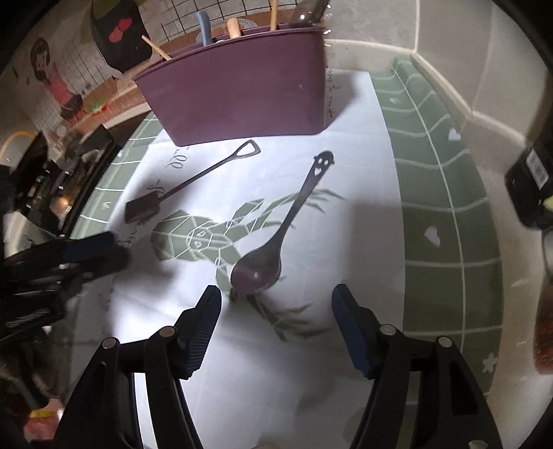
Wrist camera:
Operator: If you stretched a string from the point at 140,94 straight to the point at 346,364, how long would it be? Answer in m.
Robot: 0.595 meters.
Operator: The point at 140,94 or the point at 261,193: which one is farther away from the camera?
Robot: The point at 140,94.
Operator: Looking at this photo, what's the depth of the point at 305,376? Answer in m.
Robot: 0.102 meters.
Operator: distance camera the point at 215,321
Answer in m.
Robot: 0.104 meters.
